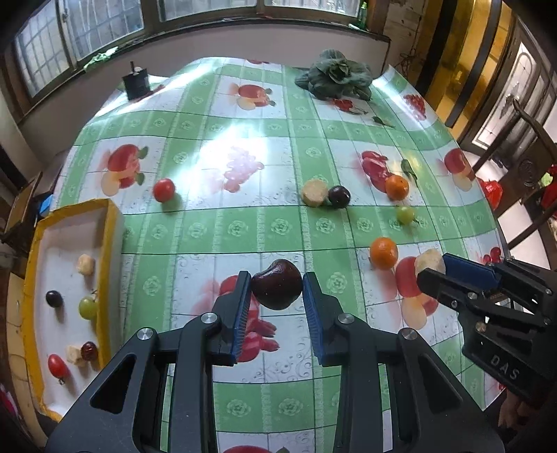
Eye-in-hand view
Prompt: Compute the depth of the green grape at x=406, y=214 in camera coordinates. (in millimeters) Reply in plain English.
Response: As far as I can tell, the green grape at x=406, y=214 is 242 mm from the camera.

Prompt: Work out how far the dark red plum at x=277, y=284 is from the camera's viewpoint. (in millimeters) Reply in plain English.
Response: The camera sees the dark red plum at x=277, y=284 at a depth of 110 mm.

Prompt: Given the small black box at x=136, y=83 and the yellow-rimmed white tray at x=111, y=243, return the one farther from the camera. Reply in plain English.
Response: Between the small black box at x=136, y=83 and the yellow-rimmed white tray at x=111, y=243, the more distant from the lens is the small black box.

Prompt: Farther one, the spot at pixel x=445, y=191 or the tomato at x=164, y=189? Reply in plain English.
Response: Between the spot at pixel x=445, y=191 and the tomato at x=164, y=189, the greater distance from the camera belongs to the spot at pixel x=445, y=191.

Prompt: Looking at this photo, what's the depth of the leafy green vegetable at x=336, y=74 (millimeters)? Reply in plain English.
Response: The leafy green vegetable at x=336, y=74 appears at a camera distance of 367 mm.

